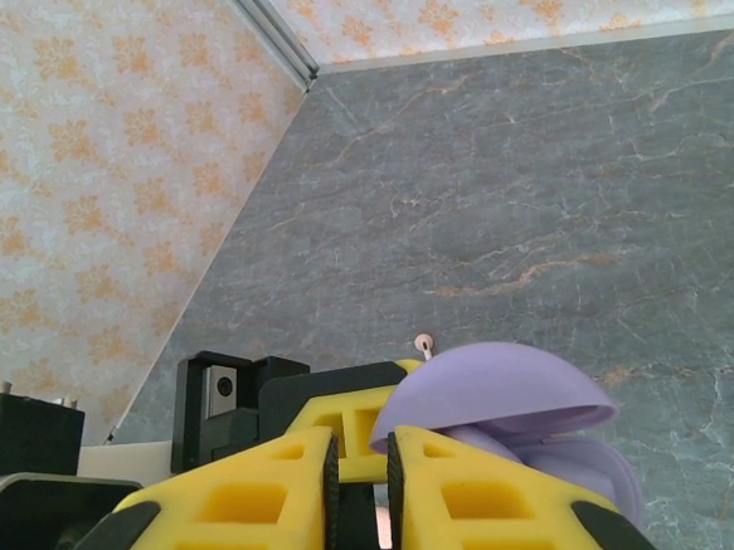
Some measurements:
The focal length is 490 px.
- What's the distance from my viewpoint to point (x=649, y=546)?
- That's 0.055 m.
- Where along the depth axis is point (x=441, y=40), counting from the camera?
- 0.664 m, roughly.
- how far is it point (x=215, y=487) to point (x=329, y=234)
- They're about 0.538 m apart.
- nearer the camera? point (x=329, y=234) or point (x=215, y=487)
- Point (x=215, y=487) is closer to the camera.
- Can you measure point (x=441, y=40) to point (x=44, y=346)?
- About 0.666 m, straight-line.
- Okay, point (x=44, y=346) versus point (x=578, y=4): which one's closer to the camera?
- Point (x=578, y=4) is closer to the camera.
- Range to point (x=516, y=87)?
- That's 0.548 m.
